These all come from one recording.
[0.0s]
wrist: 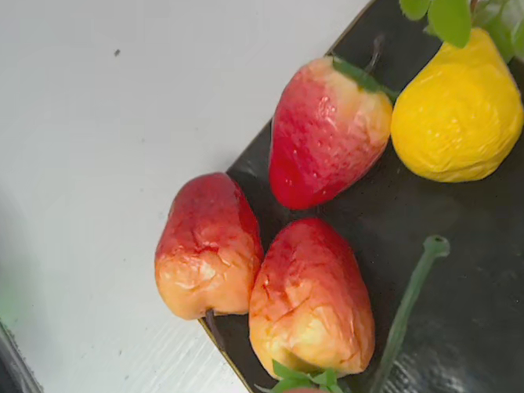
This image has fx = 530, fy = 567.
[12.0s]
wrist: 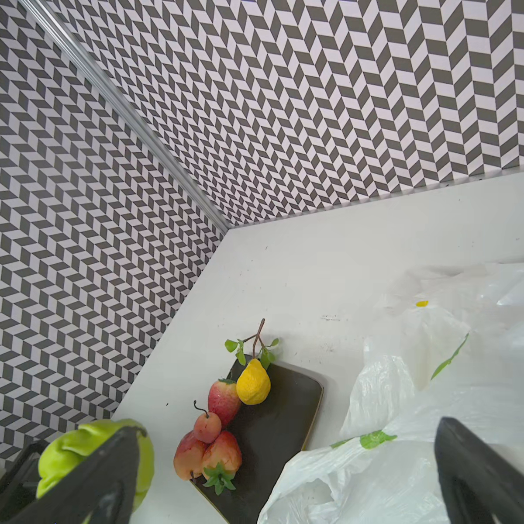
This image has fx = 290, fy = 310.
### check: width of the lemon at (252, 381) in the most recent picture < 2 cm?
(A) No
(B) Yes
(A)

